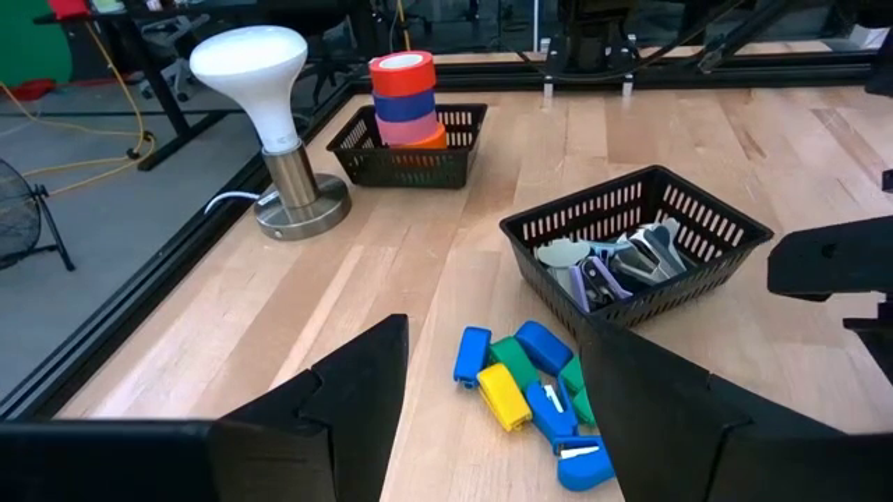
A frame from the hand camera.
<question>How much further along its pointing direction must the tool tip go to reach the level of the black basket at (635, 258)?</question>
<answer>roughly 205 mm</answer>
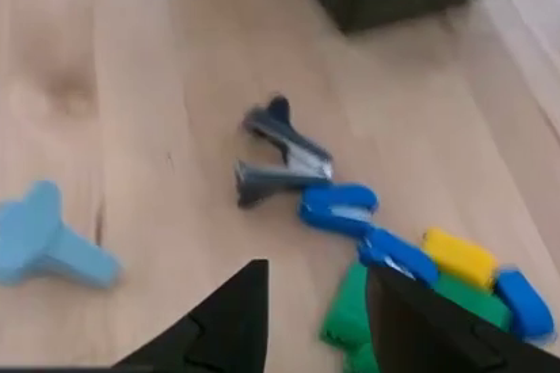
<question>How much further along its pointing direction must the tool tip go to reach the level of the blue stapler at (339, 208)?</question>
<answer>roughly 113 mm</answer>
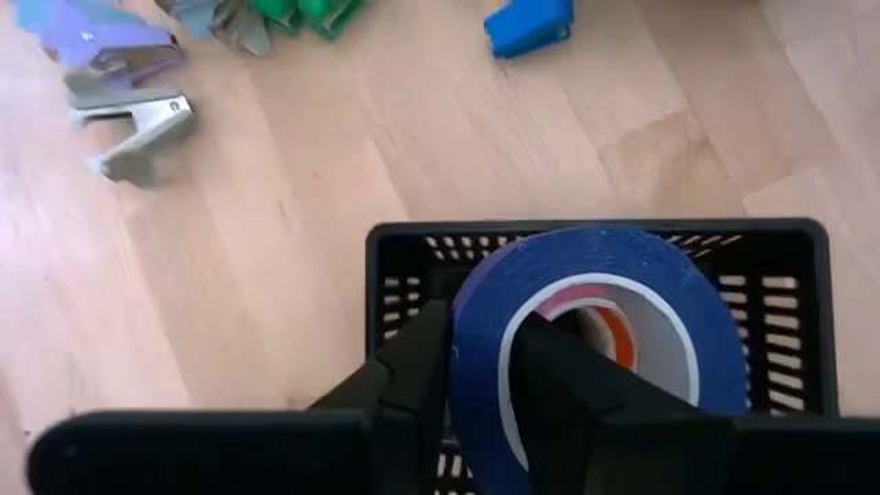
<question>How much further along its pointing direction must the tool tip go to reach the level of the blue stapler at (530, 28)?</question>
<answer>roughly 122 mm</answer>
